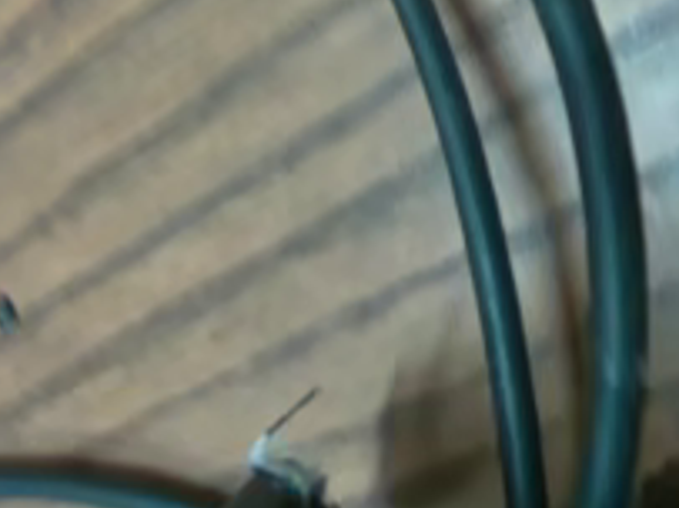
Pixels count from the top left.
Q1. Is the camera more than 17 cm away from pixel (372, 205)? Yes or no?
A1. No

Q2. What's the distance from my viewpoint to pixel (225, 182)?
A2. It's roughly 12.0 cm from the lens.

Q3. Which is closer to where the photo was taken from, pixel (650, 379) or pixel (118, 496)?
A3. That would be pixel (650, 379).

